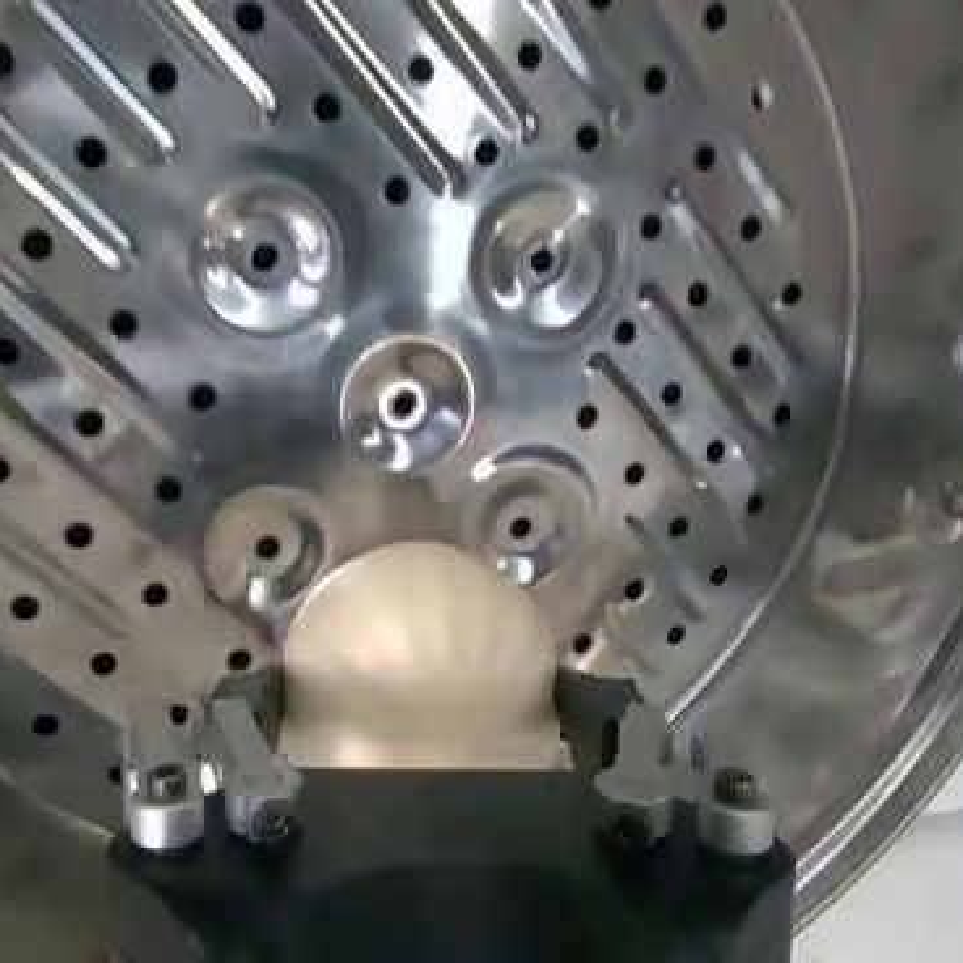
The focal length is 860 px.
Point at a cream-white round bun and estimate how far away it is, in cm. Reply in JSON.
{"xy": [412, 660], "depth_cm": 21.7}
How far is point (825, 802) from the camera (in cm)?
21.1
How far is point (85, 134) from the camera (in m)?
0.18
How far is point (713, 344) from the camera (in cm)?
24.4
